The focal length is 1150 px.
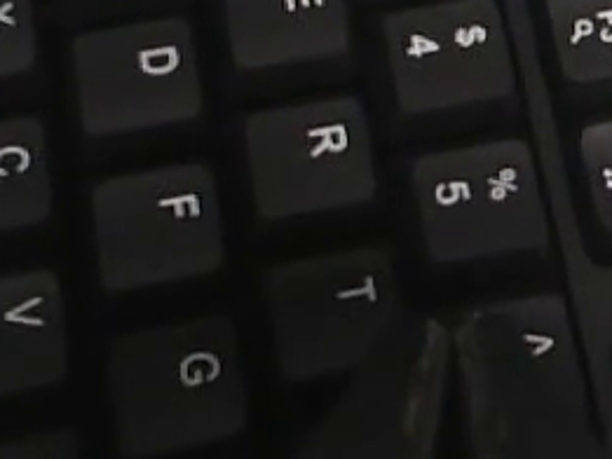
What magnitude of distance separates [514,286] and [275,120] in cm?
3.5

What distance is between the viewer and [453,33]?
0.141 m

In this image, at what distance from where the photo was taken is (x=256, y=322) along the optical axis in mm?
138

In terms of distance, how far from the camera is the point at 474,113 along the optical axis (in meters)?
0.139

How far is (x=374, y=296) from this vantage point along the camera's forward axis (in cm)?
13.5

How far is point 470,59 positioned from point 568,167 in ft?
0.059

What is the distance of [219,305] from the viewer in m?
0.139

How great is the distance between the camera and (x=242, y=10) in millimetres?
145

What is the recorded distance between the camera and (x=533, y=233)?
13.4cm

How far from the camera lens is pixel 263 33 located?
0.144 metres

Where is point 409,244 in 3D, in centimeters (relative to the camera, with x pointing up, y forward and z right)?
(-0.2, 13.7, 1.2)

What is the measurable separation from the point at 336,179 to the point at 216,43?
24 mm

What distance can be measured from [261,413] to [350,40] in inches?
1.82

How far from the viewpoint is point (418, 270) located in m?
0.136

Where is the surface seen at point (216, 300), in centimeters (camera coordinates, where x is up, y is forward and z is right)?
(-0.8, 13.9, -1.0)

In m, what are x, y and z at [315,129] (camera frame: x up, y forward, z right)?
(0.012, 0.140, 0.001)

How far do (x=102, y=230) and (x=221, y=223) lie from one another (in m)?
0.014
